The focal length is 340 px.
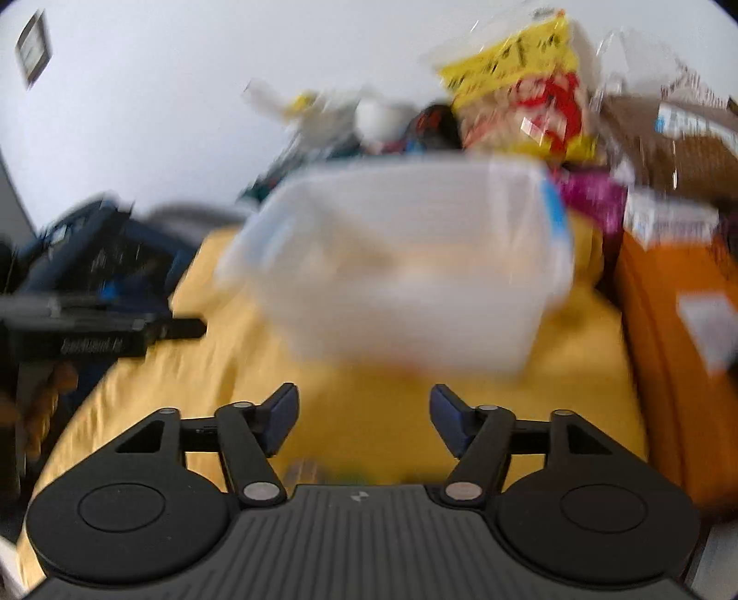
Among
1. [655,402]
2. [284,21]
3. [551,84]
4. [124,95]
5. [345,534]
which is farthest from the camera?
[124,95]

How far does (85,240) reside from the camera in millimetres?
498

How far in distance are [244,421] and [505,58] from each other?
1.832 ft

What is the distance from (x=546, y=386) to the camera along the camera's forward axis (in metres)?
0.268

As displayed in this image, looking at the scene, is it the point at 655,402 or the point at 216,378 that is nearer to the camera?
the point at 655,402

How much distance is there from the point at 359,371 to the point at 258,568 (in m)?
0.289

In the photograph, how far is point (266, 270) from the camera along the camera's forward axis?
31.7 cm

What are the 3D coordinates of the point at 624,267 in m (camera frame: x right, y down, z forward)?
(0.300, -0.052, 0.319)

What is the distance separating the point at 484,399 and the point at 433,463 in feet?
0.236

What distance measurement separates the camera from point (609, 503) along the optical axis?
4.5cm

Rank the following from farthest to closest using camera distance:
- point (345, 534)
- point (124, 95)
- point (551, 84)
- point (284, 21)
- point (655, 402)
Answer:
1. point (124, 95)
2. point (284, 21)
3. point (551, 84)
4. point (655, 402)
5. point (345, 534)

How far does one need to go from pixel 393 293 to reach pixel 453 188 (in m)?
0.176

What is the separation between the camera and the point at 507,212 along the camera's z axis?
1.048 feet

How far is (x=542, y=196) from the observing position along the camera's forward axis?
0.780 feet

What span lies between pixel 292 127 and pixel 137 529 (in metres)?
0.577

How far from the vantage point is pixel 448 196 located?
332 millimetres

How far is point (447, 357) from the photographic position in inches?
10.75

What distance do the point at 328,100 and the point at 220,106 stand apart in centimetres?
35.2

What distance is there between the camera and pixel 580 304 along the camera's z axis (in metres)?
0.290

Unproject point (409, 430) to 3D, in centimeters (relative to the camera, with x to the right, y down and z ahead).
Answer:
(3.4, 9.9, 27.1)

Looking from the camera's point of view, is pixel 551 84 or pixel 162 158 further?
pixel 162 158

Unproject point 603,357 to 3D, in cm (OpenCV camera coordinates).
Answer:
(22.0, 4.4, 26.6)

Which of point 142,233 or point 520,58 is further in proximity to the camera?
point 142,233
